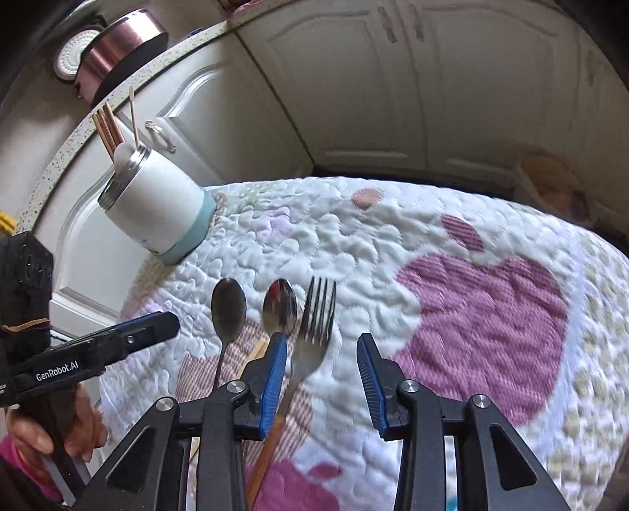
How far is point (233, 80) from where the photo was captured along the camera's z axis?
0.487 m

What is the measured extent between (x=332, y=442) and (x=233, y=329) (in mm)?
111

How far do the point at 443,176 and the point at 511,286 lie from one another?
76.6 centimetres

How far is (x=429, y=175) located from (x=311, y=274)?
78.0 centimetres

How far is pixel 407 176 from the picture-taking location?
2.616 ft

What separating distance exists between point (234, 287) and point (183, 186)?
0.472 ft

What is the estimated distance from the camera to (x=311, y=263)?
18.3 cm

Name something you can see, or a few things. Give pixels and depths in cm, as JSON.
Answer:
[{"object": "quilt", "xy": [491, 307], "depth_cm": 11.9}, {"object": "fork", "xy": [315, 334], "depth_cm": 15.8}, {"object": "cup", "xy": [157, 208], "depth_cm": 20.3}]

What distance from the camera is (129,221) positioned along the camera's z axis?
19.4 centimetres

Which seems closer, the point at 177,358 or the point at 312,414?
the point at 312,414

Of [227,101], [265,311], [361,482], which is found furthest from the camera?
[227,101]

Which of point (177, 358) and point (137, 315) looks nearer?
point (177, 358)

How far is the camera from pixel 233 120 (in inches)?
21.52

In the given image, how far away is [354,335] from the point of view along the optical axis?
0.149 m

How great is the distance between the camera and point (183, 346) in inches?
7.78

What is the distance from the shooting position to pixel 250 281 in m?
0.195

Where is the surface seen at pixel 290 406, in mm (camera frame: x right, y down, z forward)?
(-17, 83, 142)

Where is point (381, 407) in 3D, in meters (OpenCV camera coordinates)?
(0.022, 0.043, 0.071)
